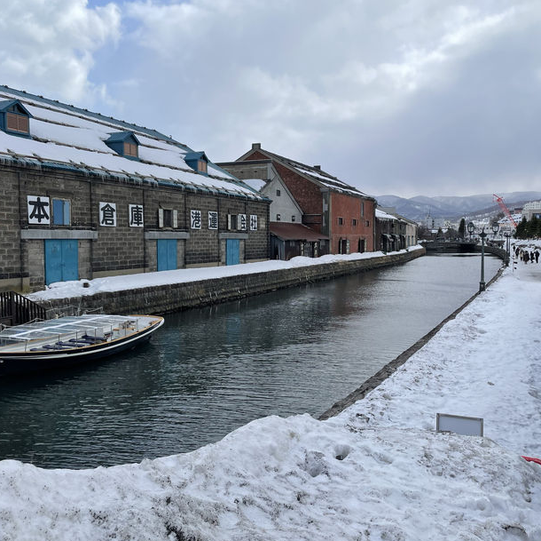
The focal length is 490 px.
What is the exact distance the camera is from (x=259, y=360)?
16.6m

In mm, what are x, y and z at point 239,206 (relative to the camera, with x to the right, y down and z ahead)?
(-2465, -5145, 39719)

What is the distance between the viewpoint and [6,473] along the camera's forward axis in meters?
5.02

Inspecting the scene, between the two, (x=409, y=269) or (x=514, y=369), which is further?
(x=409, y=269)

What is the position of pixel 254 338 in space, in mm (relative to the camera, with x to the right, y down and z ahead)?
(-638, 2774, 20207)

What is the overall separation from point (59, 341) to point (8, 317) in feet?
12.1

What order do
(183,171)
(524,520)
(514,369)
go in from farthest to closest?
1. (183,171)
2. (514,369)
3. (524,520)

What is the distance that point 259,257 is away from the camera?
141 ft

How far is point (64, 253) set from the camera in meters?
24.2

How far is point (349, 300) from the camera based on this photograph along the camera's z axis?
1227 inches

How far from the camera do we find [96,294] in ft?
71.5

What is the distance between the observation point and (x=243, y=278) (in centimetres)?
3241

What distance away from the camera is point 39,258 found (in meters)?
22.9

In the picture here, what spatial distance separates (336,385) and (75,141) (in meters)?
21.9

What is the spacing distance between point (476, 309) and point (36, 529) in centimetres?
2064

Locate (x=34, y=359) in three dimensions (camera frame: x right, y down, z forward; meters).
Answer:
(-6.77, 2.54, 14.08)

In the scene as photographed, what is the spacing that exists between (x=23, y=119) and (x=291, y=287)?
21.6 meters

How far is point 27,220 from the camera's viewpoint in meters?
22.2

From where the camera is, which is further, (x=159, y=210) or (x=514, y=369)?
(x=159, y=210)

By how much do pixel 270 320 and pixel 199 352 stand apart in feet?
23.0

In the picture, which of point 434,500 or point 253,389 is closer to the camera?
point 434,500

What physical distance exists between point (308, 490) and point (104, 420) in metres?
7.04

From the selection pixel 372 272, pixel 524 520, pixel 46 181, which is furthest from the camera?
pixel 372 272
